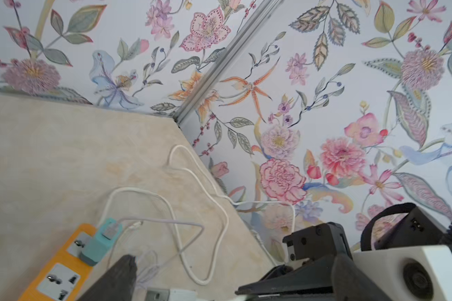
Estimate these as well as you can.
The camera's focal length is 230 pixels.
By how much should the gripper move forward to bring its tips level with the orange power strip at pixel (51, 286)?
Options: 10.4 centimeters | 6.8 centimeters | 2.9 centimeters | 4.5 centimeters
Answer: 10.4 centimeters
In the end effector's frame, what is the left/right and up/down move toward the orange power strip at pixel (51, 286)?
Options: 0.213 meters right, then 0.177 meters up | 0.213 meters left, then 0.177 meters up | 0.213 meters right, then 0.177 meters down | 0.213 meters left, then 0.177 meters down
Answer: 0.213 meters left, then 0.177 meters down
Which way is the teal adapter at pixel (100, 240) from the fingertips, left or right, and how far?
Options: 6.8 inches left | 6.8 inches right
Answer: 6.8 inches left
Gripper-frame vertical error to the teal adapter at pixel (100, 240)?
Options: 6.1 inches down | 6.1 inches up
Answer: 6.1 inches down
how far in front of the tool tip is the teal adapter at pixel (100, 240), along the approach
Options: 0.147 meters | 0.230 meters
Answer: 0.147 meters
